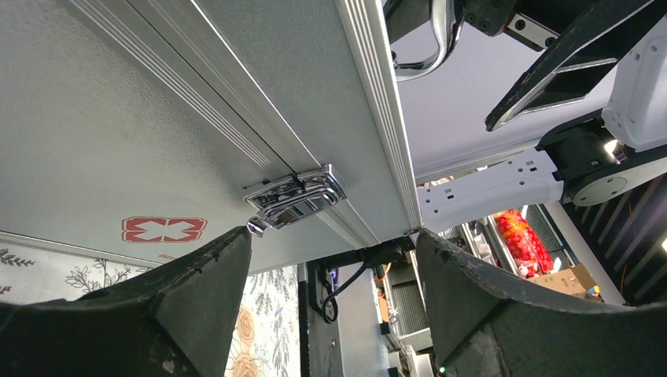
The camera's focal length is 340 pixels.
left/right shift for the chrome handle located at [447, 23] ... right: 5.5 centimetres
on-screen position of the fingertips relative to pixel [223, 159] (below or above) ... below
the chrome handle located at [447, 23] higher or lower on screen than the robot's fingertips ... higher
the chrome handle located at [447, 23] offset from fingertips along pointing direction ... 8.1 centimetres
